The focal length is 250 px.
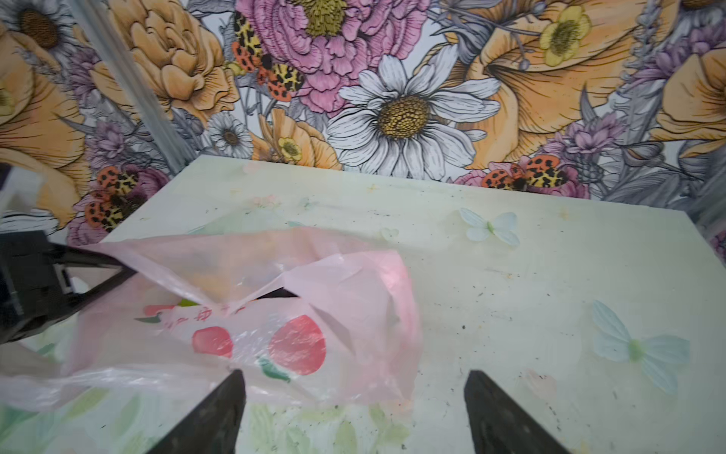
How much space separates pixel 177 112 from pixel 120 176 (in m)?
0.200

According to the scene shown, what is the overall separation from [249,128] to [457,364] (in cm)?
64.5

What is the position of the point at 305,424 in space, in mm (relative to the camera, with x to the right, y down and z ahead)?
(-59, 206, 305)

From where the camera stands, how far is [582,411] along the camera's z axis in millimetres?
293

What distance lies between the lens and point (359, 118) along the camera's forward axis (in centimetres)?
53.4

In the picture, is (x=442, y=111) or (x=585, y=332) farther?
(x=442, y=111)

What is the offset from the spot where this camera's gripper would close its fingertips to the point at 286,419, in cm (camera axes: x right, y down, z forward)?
(-8.2, 15.3, 21.5)

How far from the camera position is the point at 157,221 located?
0.565 meters

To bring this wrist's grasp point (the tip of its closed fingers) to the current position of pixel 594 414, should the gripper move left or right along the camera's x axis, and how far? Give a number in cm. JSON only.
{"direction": "right", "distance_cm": 27.4}

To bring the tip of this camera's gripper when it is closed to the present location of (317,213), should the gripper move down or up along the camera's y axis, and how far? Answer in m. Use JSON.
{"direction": "up", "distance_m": 0.103}

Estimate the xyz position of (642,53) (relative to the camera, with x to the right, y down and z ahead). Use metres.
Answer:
(0.404, -0.247, 0.360)

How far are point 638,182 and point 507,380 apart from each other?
46.2cm

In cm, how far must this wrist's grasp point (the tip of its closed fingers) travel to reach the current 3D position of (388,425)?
25.7

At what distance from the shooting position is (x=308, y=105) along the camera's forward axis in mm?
546

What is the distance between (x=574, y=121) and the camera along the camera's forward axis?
0.438m

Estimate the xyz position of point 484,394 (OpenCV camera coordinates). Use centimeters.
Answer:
(4.0, 4.5, 8.0)

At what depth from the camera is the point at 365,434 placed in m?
0.294

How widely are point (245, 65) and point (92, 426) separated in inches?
23.73

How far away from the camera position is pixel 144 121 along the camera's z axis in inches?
25.58

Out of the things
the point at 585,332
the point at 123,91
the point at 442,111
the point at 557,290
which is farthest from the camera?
the point at 123,91

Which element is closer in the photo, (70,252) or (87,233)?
(70,252)

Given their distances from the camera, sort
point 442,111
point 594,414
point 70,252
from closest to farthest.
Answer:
1. point 70,252
2. point 594,414
3. point 442,111

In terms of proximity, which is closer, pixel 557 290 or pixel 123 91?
pixel 557 290

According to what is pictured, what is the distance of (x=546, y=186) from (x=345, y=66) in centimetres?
46.6

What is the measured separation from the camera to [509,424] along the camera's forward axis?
6.8 cm

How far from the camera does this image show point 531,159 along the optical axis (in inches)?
19.67

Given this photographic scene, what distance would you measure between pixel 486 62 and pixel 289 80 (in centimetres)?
36.6
